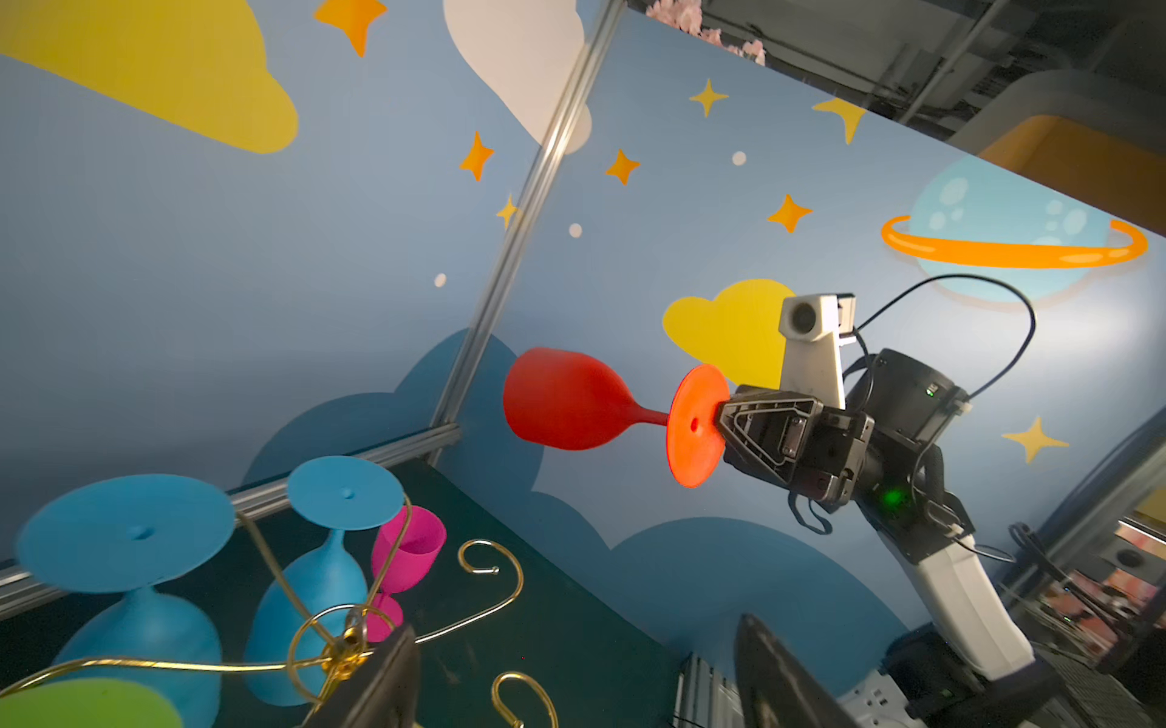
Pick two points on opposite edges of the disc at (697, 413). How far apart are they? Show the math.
True size: about 7.4 cm
Edge pixels: (691, 487), (702, 365)
Size in pixels = sqrt((702 - 691)^2 + (487 - 365)^2) = 122 px
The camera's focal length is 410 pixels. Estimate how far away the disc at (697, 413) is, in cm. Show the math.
Distance from the camera = focal length * true size / size in pixels = 410 * 7.4 / 122 = 24.9 cm
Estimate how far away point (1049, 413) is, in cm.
60.8
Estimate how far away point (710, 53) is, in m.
0.68
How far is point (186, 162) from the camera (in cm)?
34.9
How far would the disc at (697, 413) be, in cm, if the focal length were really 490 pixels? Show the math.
Distance from the camera = focal length * true size / size in pixels = 490 * 7.4 / 122 = 29.7 cm
